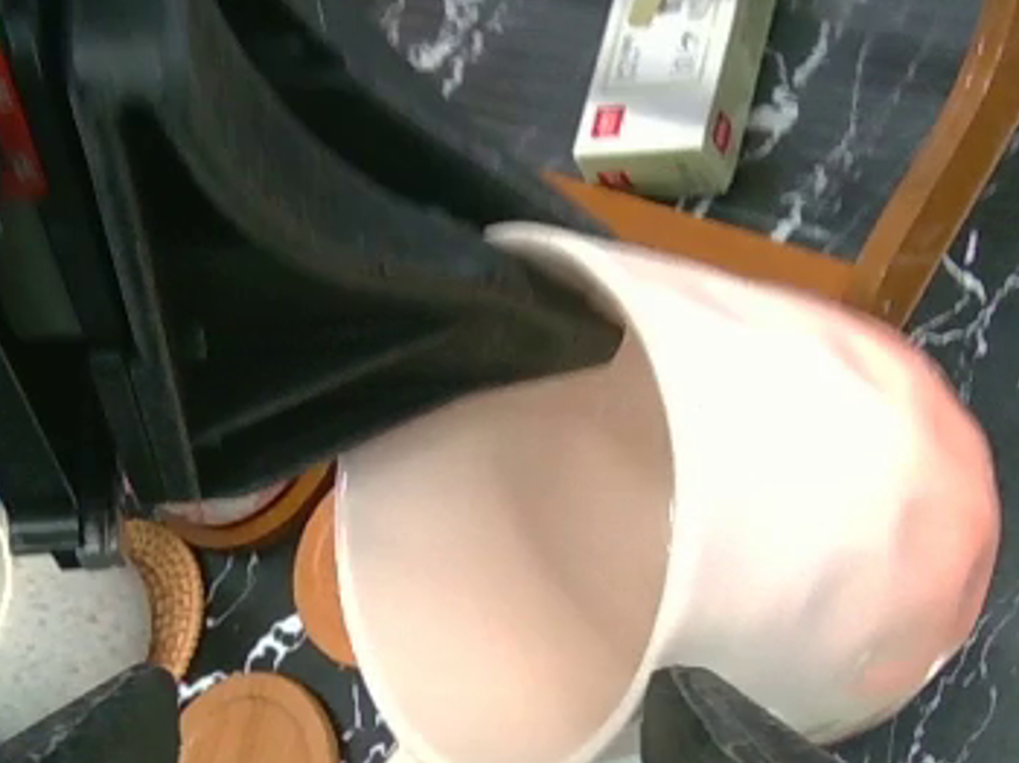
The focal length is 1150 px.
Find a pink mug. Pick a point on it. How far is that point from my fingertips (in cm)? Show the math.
Where the fingertips would meet: pixel (408, 684), depth ≈ 14.9 cm
Pink mug: pixel (755, 499), depth ≈ 15.2 cm
Ahead = object depth - fingertip depth = 15.2 - 14.9 = 0.3 cm
Right of the fingertips ≈ 4.6 cm
Down from the fingertips ≈ -2.4 cm
Distance = √(ahead² + right² + down²) = √(0.3² + 4.6² + (-2.4)²) = 5.2 cm
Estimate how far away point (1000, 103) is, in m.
0.38
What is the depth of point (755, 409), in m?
0.15
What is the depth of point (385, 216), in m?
0.15
